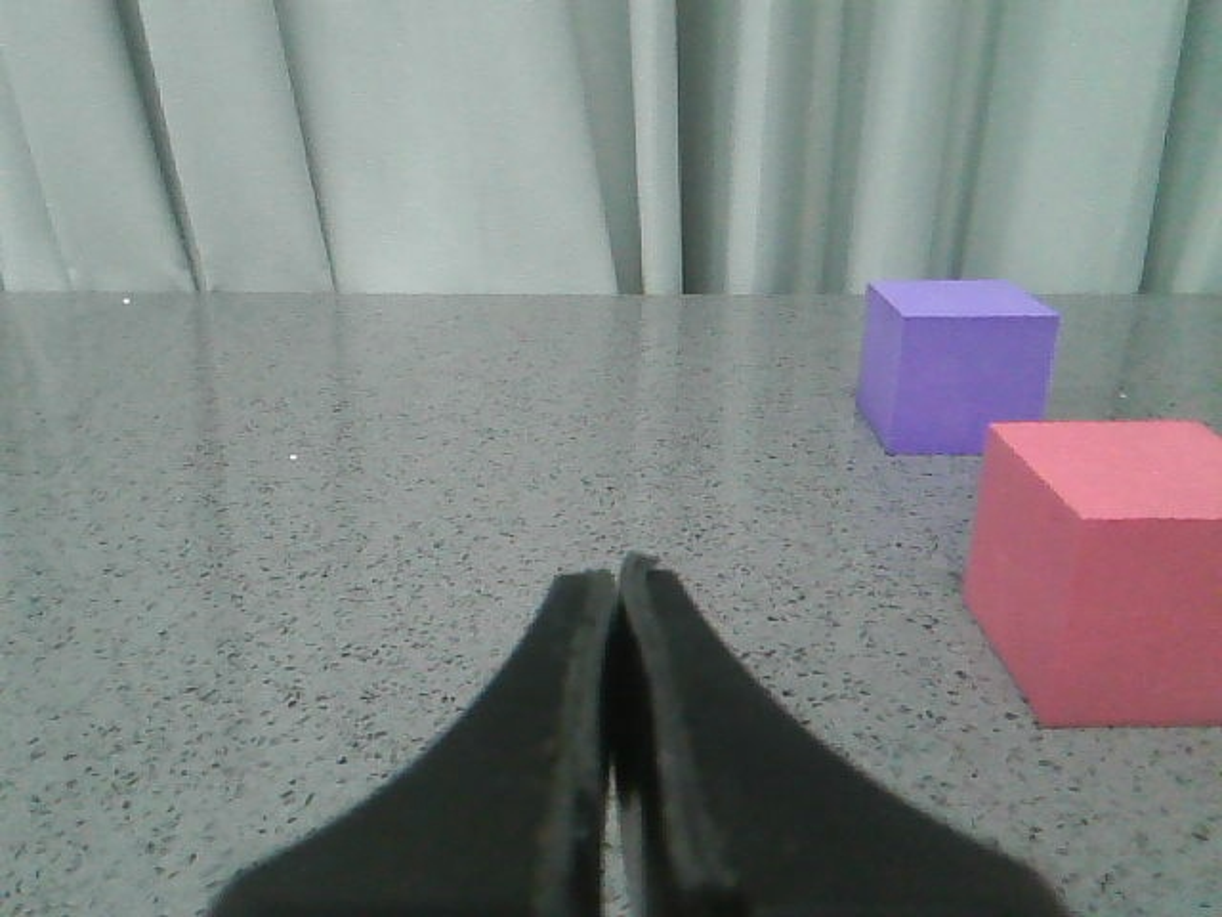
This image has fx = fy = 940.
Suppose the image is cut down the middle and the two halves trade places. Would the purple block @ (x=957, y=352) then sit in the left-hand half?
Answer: yes
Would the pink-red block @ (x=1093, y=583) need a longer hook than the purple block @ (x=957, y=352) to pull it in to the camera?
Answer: no
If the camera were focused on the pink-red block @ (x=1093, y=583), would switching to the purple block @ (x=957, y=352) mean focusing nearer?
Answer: no
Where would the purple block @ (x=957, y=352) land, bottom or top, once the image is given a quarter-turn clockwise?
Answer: bottom
